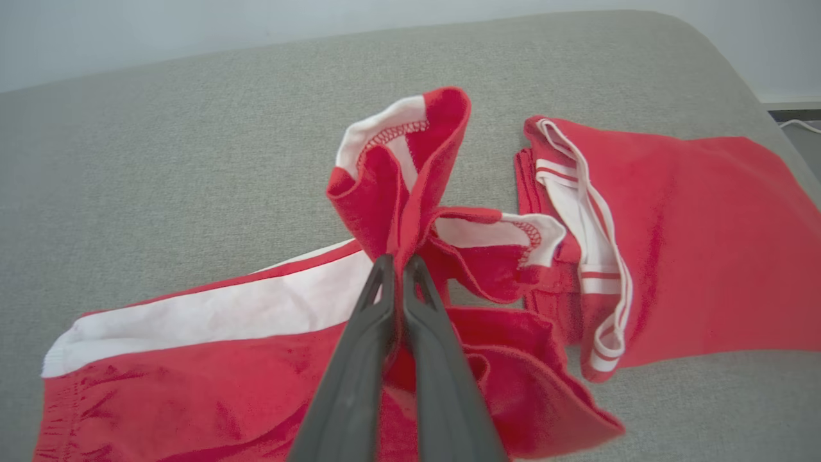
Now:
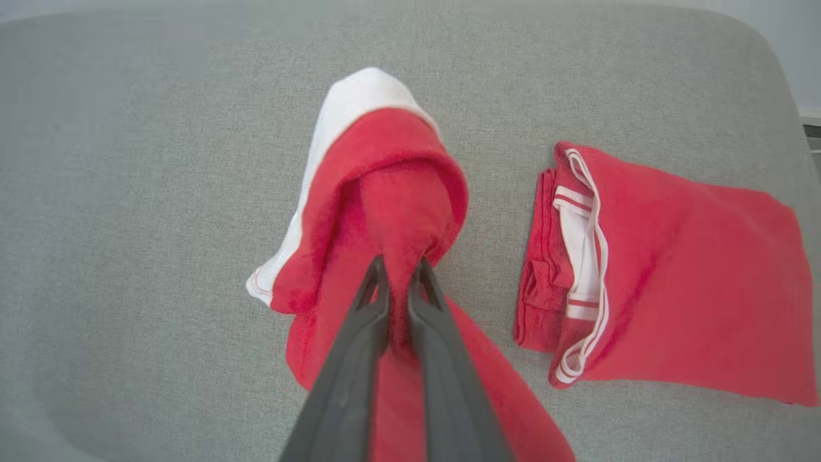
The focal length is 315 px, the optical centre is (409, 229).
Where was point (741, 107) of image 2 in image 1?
[690, 75]
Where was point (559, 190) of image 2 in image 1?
[540, 163]
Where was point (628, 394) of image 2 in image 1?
[678, 379]
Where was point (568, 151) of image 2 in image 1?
[540, 122]
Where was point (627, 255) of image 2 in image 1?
[630, 214]
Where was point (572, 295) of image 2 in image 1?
[584, 267]
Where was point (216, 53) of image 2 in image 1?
[161, 98]
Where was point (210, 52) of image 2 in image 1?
[155, 98]
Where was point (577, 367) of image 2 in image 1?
[616, 344]
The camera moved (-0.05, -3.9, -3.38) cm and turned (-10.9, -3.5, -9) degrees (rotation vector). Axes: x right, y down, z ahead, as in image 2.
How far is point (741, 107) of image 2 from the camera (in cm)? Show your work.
In image 1: (690, 75)
Lens distortion: too large to triangulate
Estimated depth: about 27.5 cm
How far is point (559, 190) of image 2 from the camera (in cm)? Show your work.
In image 1: (540, 163)
Lens distortion: small
Corrected for the turn = (540, 163) rotated by (10.9, 3.5, 9) degrees = (586, 120)
Disparity in y = 120 - 190 = -70 px
Pixels from centre = 120 - 229 = -109 px
Depth = (focal length * move down - pixels from centre * move ahead) / disparity = (315 * (-3.9) - (-109) * (-3.38)) / (-70) = (-1228.5 - 368.42) / (-70) = -1596.92 / (-70) = 22.8 cm
